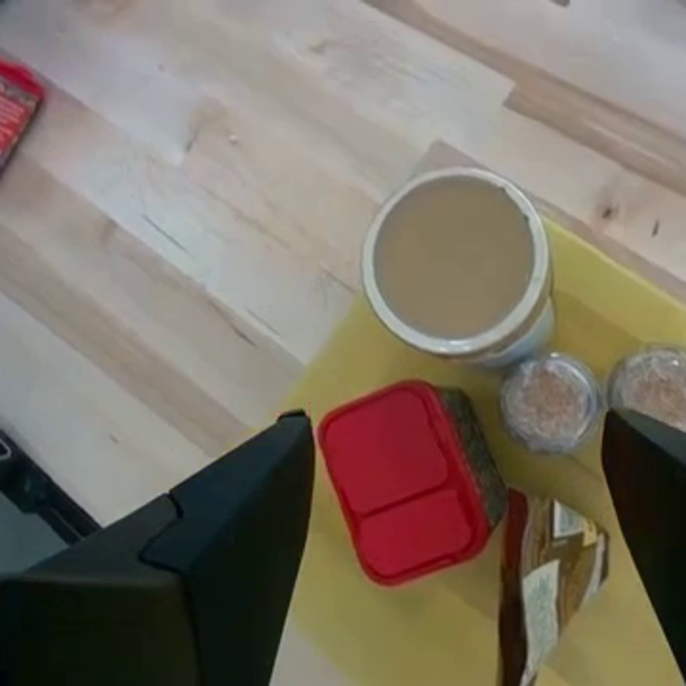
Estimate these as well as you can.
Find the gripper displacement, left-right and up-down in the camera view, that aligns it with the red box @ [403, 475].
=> You'd go 1.4 centimeters to the left and 6.4 centimeters down.
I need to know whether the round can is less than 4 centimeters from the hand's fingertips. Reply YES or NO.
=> NO
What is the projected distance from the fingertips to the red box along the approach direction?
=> I'd say 9.0 centimeters.
